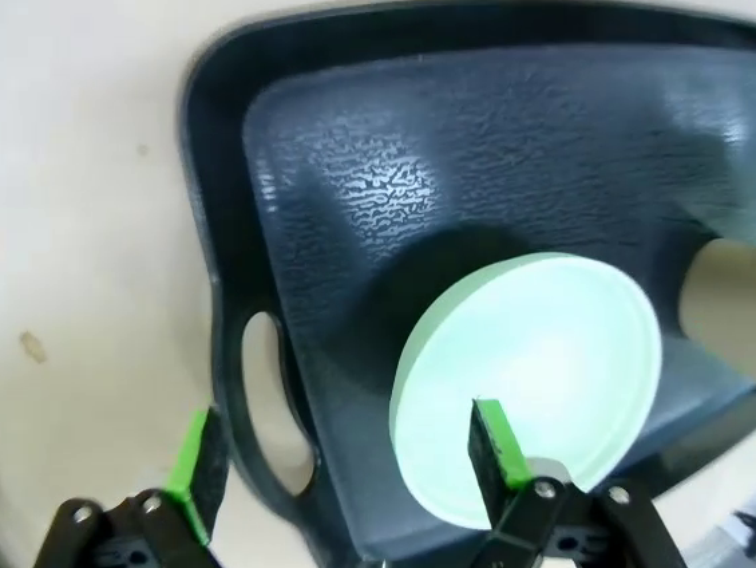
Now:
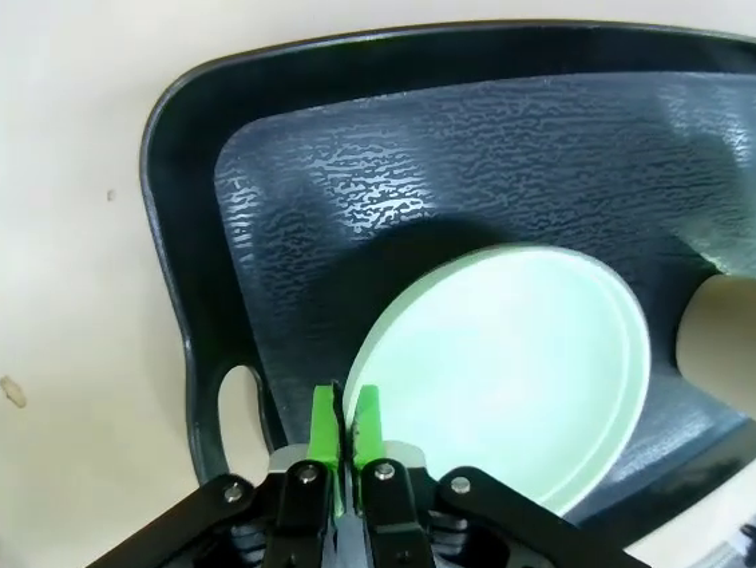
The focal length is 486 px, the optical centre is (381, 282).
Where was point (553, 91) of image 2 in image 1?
[555, 61]
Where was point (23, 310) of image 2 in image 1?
[49, 261]
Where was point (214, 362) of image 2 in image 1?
[240, 305]
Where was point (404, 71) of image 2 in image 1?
[420, 38]
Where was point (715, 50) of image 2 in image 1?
[707, 28]
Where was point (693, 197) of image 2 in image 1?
[689, 166]
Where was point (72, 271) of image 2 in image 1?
[101, 222]
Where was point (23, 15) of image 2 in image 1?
out of view
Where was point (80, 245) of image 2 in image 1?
[110, 197]
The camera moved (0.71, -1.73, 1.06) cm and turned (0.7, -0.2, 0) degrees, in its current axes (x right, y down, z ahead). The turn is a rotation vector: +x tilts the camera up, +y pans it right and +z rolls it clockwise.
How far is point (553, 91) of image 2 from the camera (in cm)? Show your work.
Match in image 1: (555, 61)
Lens distortion: too large to triangulate
Estimated depth ≈ 18.7 cm
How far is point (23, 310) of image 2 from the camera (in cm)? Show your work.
Match in image 1: (49, 261)
Lens distortion: too large to triangulate
Estimated depth ≈ 15.6 cm
